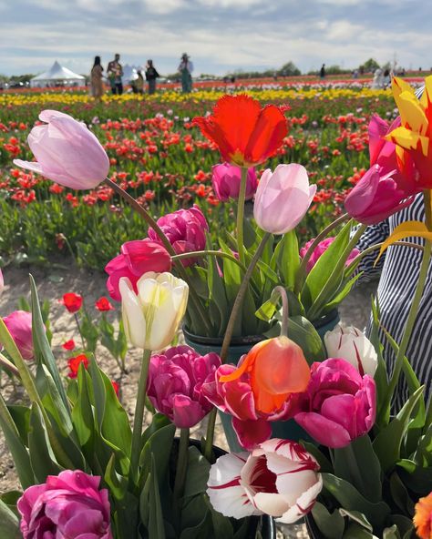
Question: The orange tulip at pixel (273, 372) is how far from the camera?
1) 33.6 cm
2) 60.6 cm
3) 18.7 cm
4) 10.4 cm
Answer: 2

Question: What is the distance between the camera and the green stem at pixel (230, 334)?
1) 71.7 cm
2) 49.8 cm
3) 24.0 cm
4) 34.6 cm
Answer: 1

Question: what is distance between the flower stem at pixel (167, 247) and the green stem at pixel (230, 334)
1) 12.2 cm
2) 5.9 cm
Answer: 1

